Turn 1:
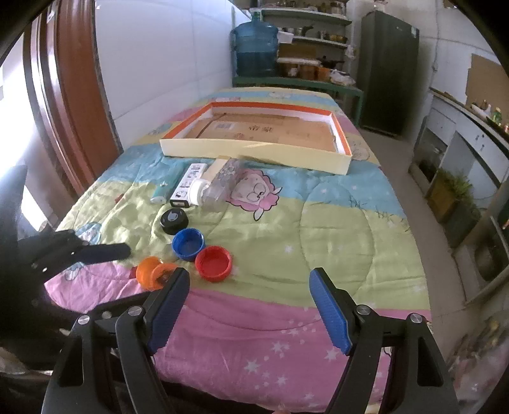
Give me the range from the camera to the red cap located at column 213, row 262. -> 16.7 cm.
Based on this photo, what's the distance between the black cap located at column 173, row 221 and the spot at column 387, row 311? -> 22.1 cm.
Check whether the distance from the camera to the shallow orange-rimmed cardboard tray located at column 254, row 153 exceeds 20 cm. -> Yep.
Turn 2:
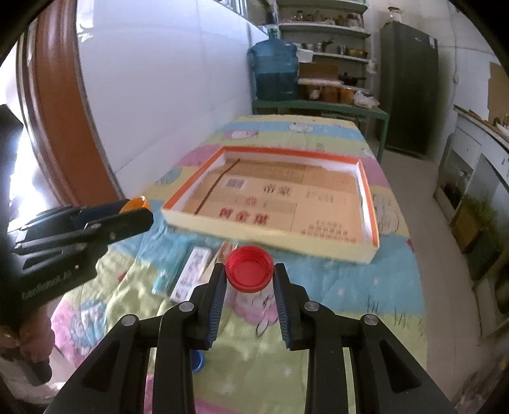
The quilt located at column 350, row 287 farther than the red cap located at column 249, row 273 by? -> 7.2 cm.
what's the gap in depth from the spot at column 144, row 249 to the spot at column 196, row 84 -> 22.6 cm.
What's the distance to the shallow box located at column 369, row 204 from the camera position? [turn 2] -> 24.8 cm.
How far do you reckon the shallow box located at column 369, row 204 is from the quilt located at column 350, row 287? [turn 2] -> 12.8 cm.
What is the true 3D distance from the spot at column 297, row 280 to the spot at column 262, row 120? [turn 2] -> 66.5 cm.
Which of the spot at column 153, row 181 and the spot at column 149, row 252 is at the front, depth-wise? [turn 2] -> The spot at column 149, row 252.
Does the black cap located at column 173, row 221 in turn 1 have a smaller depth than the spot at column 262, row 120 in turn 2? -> Yep.
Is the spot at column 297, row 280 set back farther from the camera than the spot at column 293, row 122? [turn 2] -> Nope.
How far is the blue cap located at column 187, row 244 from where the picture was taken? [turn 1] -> 18.1 cm.
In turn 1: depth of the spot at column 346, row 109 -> 193.9 cm.
